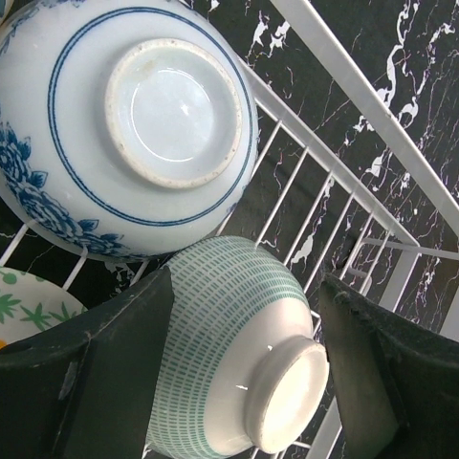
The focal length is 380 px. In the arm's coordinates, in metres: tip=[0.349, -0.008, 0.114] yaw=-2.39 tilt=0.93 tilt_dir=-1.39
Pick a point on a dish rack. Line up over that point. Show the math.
Dish rack: at (300, 14)
Spot straight below the gripper: (231, 275)
Gap right in the picture ≈ 0.021 m
Gap up in the picture ≈ 0.102 m
Picture right, in the arm's axes = (cos(yaw), sin(yaw)) = (cos(-2.39), sin(-2.39)) = (-0.731, -0.683)
Picture up, in the arm's axes = (-sin(yaw), cos(yaw)) = (0.683, -0.731)
Move = gap right × picture right + gap up × picture up = 0.021 × (-0.731, -0.683) + 0.102 × (0.683, -0.731) = (0.054, -0.089) m
Target = tip + move = (0.349, -0.008) + (0.054, -0.089) = (0.403, -0.097) m
Distance to move = √(0.054² + (-0.089)²) = 0.104 m
Lined up before the move (within 0.02 m)? 0.104 ≥ 0.02, so no
